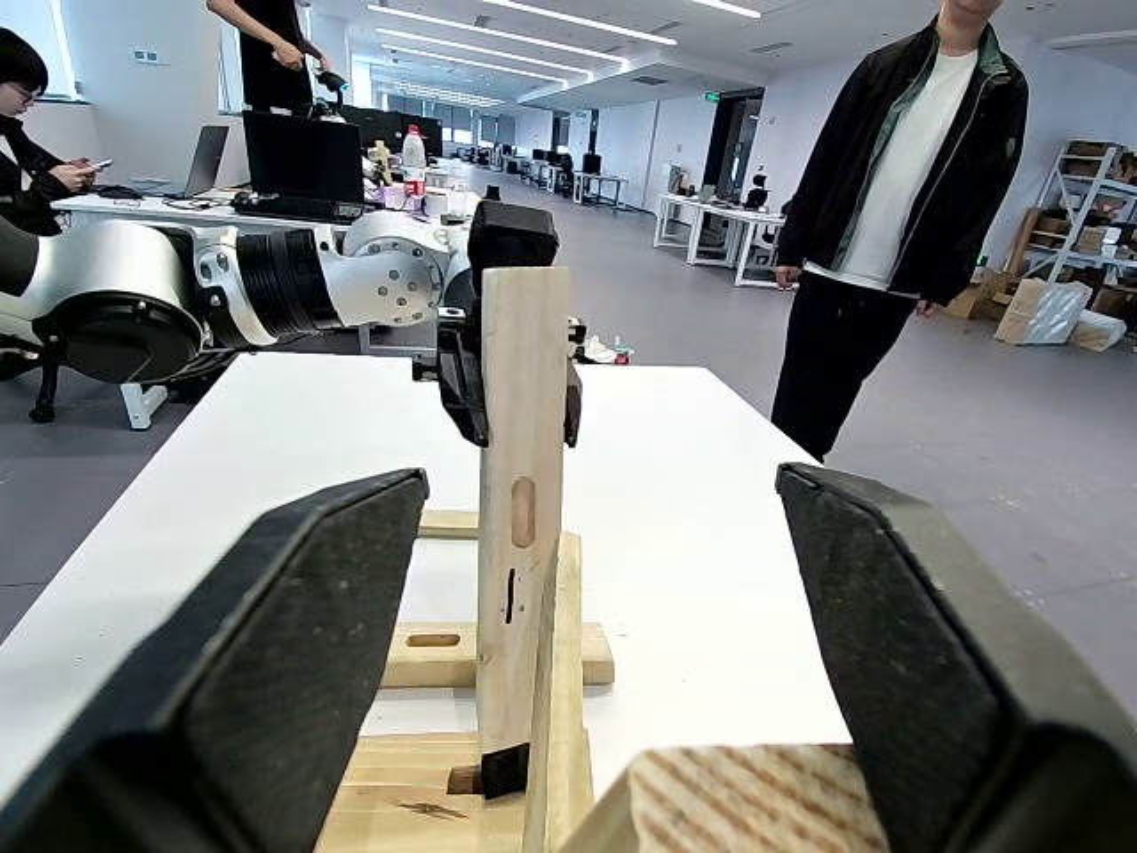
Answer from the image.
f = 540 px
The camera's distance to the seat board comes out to 0.253 meters.
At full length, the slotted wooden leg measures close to 0.238 meters.
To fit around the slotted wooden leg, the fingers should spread 0.037 meters.
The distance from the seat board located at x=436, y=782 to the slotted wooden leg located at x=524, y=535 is 0.125 meters.
